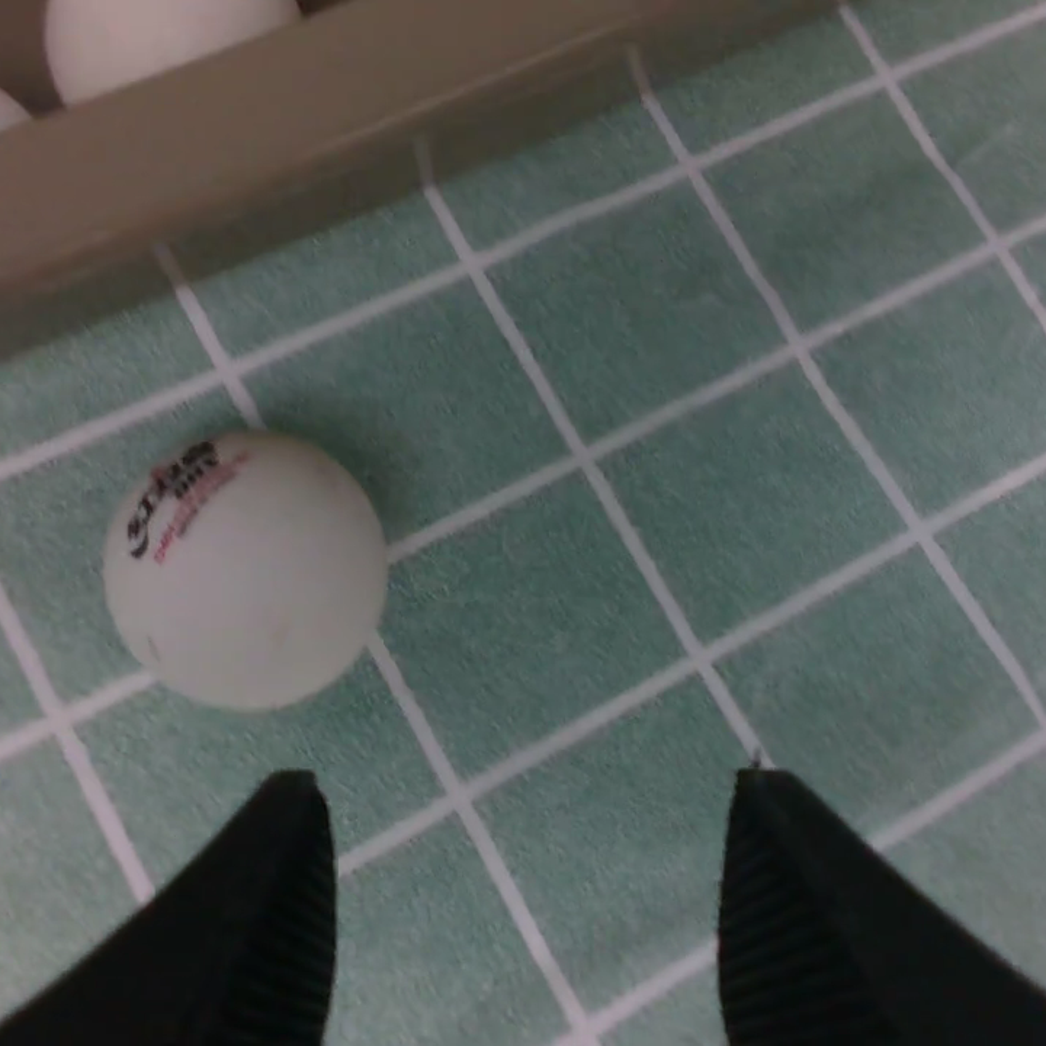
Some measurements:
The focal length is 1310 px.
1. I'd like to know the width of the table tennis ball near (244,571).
around 4.0 cm
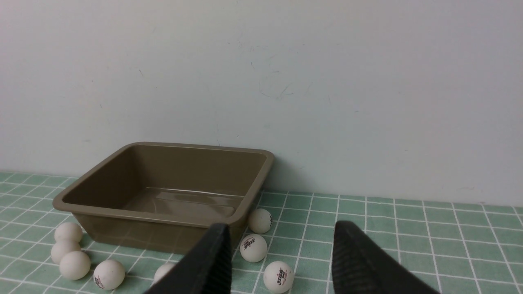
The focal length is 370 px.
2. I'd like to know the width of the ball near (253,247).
around 4.1 cm
